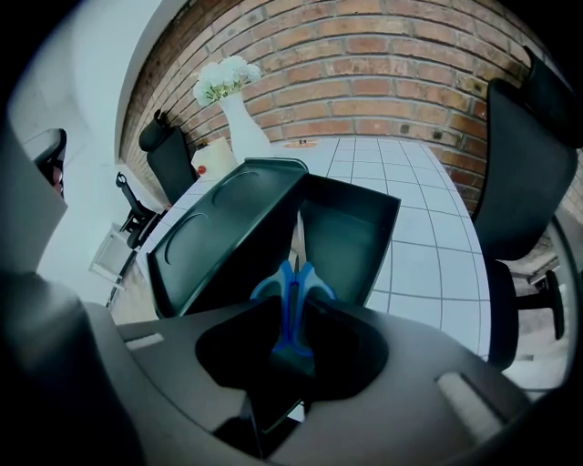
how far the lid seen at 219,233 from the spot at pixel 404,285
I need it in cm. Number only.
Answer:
22.2
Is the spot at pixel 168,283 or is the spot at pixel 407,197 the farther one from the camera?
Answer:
spot at pixel 407,197
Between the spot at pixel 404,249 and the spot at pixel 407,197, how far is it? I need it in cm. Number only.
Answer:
10.6
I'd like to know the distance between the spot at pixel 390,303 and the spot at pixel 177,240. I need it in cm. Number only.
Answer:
28.5
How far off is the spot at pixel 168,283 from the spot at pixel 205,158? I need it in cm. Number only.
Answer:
41.1
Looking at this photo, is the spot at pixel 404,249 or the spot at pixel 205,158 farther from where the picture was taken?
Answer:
spot at pixel 205,158
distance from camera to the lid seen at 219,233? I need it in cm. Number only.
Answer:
15.2
